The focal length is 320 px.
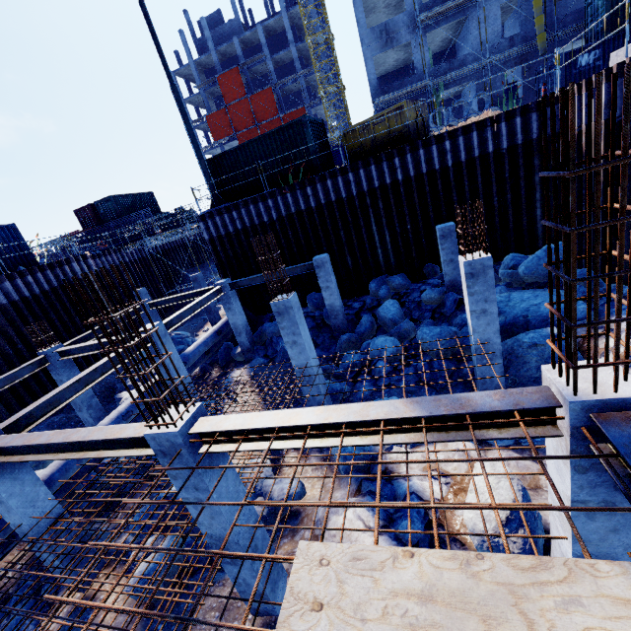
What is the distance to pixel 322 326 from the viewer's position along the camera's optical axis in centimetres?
1508

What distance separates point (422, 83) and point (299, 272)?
1836 cm

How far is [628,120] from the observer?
2.04 metres

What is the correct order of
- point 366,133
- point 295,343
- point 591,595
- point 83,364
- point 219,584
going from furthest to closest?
1. point 83,364
2. point 366,133
3. point 295,343
4. point 219,584
5. point 591,595

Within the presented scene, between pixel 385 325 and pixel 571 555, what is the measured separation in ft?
32.6

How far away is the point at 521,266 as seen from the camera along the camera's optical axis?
10.8 meters

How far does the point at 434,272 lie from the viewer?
14367 millimetres

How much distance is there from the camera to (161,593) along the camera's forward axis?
655 cm

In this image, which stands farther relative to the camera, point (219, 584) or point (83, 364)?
point (83, 364)

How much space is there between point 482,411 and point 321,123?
16.9 meters

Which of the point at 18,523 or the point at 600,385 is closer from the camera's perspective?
the point at 600,385

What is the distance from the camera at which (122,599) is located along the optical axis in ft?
22.5

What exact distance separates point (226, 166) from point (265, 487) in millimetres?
15305

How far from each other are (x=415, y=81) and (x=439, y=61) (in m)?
8.87

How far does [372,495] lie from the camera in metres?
6.79

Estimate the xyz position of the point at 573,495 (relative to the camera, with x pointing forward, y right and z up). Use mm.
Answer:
(3199, 2614, -1825)

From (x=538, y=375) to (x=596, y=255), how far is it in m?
6.88

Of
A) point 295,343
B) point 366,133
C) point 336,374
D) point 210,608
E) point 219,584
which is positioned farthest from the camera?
point 366,133

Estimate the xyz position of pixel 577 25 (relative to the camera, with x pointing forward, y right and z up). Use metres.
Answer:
(20.25, 16.80, 18.64)

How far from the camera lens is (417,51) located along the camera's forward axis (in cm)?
2391

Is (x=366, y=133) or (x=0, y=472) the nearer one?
(x=0, y=472)

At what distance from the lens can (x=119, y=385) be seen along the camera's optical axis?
16828 mm

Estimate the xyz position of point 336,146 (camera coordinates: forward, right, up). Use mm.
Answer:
(24812, 1667, 13298)
